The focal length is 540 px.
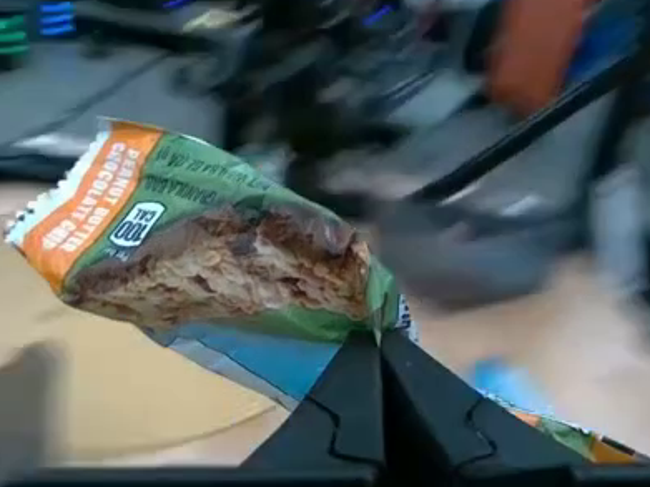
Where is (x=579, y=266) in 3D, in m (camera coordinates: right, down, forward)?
(0.302, 0.028, 0.638)

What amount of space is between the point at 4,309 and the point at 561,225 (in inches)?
20.47

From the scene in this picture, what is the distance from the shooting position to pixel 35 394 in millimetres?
259

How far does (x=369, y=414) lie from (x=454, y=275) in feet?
1.423

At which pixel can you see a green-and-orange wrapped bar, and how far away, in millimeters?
(220, 260), 105 millimeters

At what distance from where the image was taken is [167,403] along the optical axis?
349mm

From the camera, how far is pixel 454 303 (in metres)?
0.503

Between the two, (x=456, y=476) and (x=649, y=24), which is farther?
(x=649, y=24)

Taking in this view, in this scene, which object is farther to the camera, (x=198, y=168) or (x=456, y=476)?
(x=198, y=168)

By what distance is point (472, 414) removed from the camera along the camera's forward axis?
0.070m

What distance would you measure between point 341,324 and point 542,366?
402mm

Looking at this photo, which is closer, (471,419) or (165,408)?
(471,419)

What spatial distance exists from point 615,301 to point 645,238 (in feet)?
0.588

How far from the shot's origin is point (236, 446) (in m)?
0.328

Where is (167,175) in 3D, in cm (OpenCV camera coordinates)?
(-3.3, -1.4, 11.1)

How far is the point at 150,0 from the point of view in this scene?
3.461ft

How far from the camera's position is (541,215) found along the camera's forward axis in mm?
588

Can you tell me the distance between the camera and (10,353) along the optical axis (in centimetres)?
36.4
